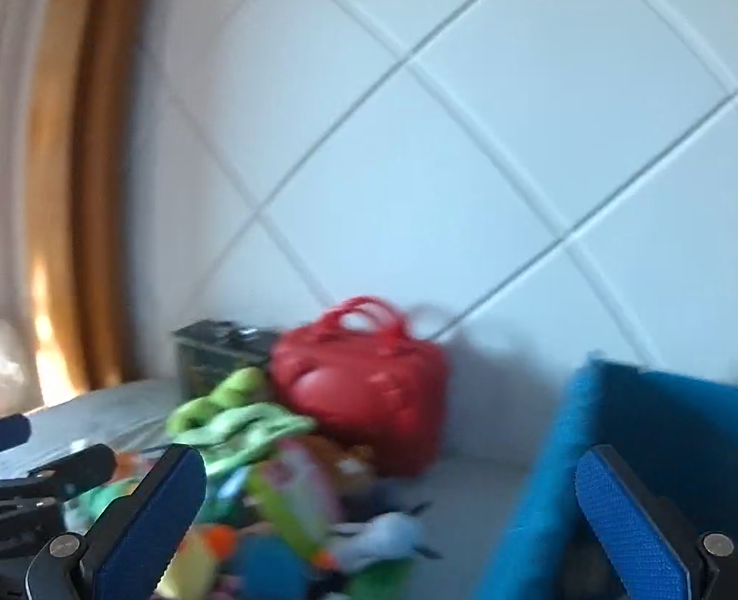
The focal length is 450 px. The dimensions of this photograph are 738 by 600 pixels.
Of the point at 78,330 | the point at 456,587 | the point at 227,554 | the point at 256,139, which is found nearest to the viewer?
the point at 227,554

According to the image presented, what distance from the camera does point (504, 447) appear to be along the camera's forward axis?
79.4cm

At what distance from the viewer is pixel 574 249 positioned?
2.250 ft

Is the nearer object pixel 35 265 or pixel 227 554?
pixel 227 554

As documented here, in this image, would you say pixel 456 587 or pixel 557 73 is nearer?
pixel 456 587

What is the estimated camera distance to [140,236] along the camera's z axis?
3.501 ft

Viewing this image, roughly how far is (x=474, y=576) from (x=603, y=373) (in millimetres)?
325

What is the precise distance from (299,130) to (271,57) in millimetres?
187

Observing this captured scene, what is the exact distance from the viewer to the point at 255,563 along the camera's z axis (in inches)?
17.14

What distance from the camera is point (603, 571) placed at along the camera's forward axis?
0.451 meters

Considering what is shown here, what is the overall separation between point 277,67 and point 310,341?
0.561 meters

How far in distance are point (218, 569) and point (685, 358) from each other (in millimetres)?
772

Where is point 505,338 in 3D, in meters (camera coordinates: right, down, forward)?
(0.237, 0.066, 0.759)

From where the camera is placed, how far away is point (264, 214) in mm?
903

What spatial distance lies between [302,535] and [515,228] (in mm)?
568

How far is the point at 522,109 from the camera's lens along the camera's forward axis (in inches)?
26.51

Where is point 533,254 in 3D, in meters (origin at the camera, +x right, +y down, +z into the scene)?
(0.272, -0.077, 0.715)

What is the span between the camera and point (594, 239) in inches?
26.36

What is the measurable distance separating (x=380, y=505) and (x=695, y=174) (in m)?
0.732

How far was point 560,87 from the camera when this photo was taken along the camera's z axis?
64.0 cm

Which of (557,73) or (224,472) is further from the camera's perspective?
(557,73)

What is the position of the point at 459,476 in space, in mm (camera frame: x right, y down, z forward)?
(159, 315, 752)

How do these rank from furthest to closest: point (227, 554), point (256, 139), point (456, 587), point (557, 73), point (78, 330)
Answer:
1. point (78, 330)
2. point (256, 139)
3. point (557, 73)
4. point (456, 587)
5. point (227, 554)
